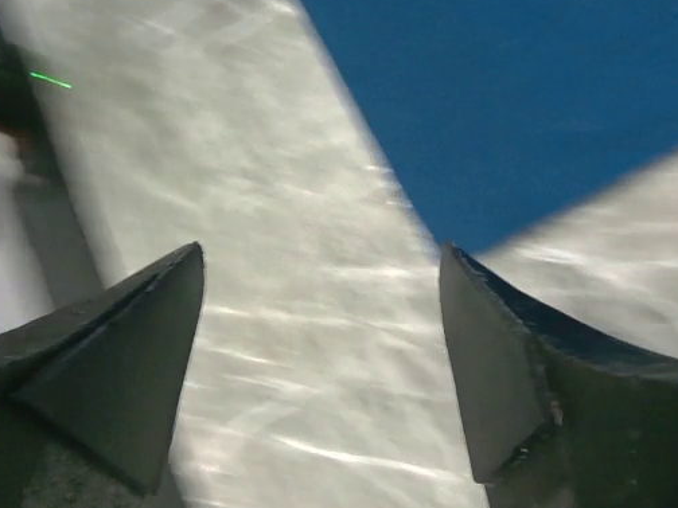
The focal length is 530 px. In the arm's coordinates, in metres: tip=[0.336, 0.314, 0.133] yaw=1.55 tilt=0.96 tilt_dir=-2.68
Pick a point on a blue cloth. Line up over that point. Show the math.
Blue cloth: pixel (534, 32)
Going straight down, the gripper lands at: (468, 219)
Offset right in the picture ≈ 0.029 m
Offset up in the picture ≈ 0.080 m
Picture right, in the arm's axes = (cos(yaw), sin(yaw)) = (cos(1.55), sin(1.55)) = (0.021, 1.000)
Picture up, in the arm's axes = (-sin(yaw), cos(yaw)) = (-1.000, 0.021)
Move = offset right · picture right + offset up · picture up = 0.029 · (0.021, 1.000) + 0.080 · (-1.000, 0.021) = (-0.079, 0.031) m
Target = tip + move = (0.336, 0.314) + (-0.079, 0.031) = (0.257, 0.345) m
Distance to move = √((-0.079)² + 0.031²) = 0.085 m
Lined up to begin with (within 0.02 m)? 0.085 ≥ 0.02, so no
